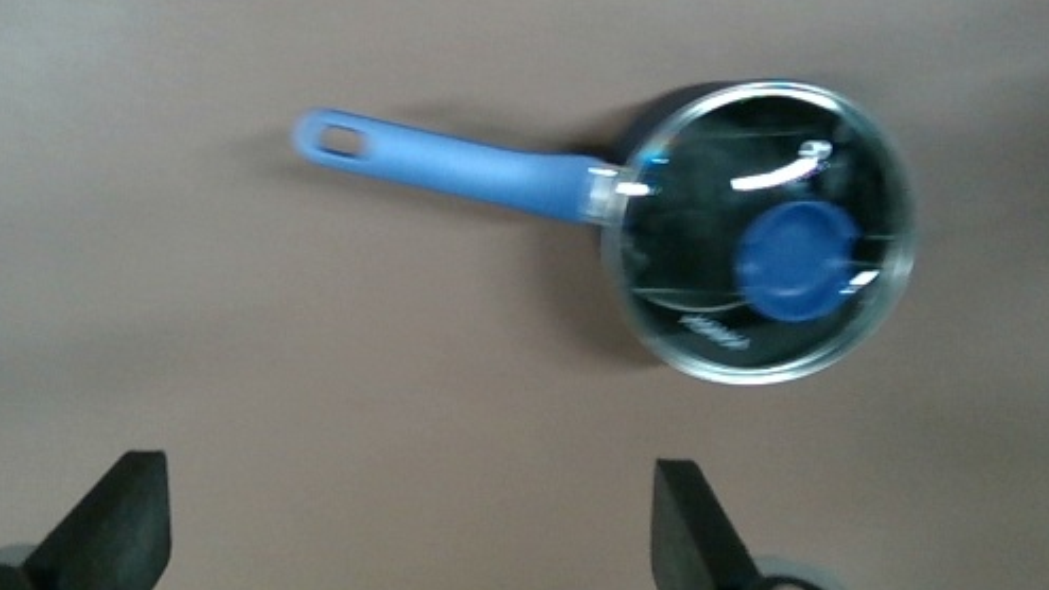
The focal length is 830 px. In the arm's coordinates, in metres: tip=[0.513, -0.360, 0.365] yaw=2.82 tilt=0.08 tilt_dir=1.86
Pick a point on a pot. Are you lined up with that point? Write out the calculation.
Pot: pixel (765, 232)
Going straight down, the gripper lands at: (420, 202)
Offset right in the picture: about 0.172 m
Offset up in the picture: about 0.003 m
Picture right, in the arm's axes = (cos(yaw), sin(yaw)) = (cos(2.82), sin(2.82)) = (-0.949, 0.316)
Picture up, in the arm's axes = (-sin(yaw), cos(yaw)) = (-0.316, -0.949)
Move = offset right * picture right + offset up * picture up = 0.172 * (-0.949, 0.316) + 0.003 * (-0.316, -0.949) = (-0.164, 0.052) m
New position = tip + move = (0.513, -0.360) + (-0.164, 0.052) = (0.349, -0.308) m
Distance to move = sqrt((-0.164)^2 + 0.052^2) = 0.172 m
Lined up (within 0.02 m)? 0.172 >= 0.02, so no
